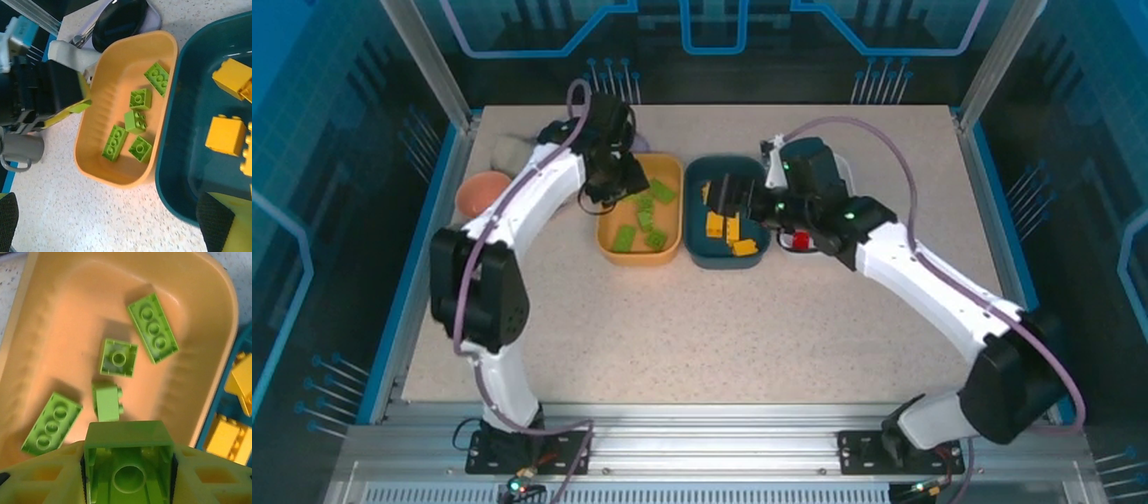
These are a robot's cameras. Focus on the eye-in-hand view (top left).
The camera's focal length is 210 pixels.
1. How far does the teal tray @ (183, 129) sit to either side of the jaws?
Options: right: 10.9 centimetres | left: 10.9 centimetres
right: 10.9 centimetres
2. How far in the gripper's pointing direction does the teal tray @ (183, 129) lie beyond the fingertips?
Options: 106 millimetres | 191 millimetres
191 millimetres
